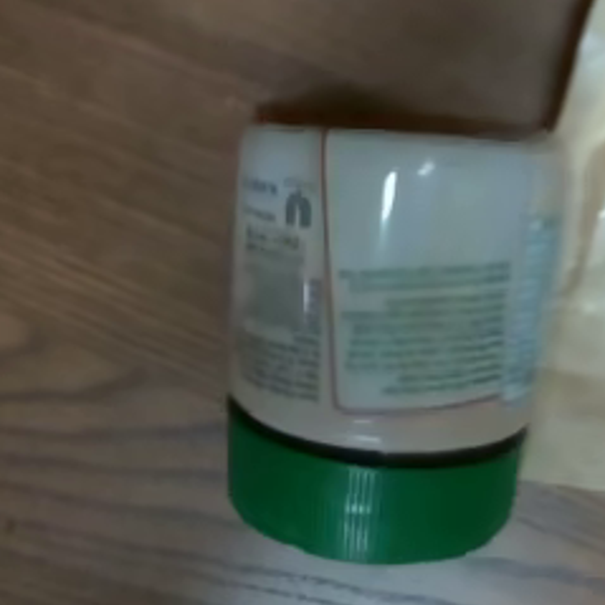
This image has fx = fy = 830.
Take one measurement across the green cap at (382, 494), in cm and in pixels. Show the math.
True span ≈ 5.8 cm
Opposite edges: (228, 479), (510, 508)
Apparent span = √((510 − 228)² + (508 − 479)²) = 283 px
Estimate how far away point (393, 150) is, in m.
0.133
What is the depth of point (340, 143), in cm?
13.4
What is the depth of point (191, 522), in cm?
23.8
